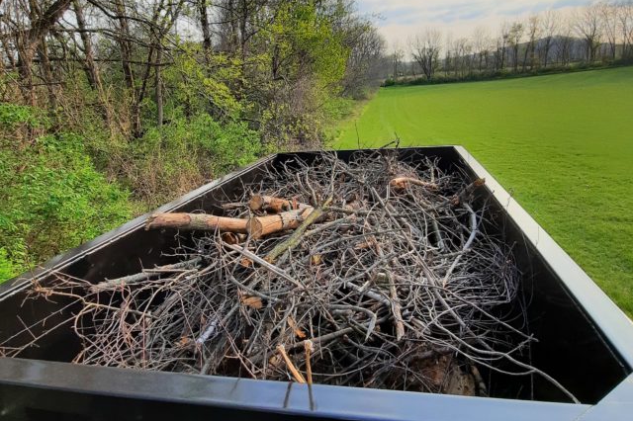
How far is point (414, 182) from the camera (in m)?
3.223
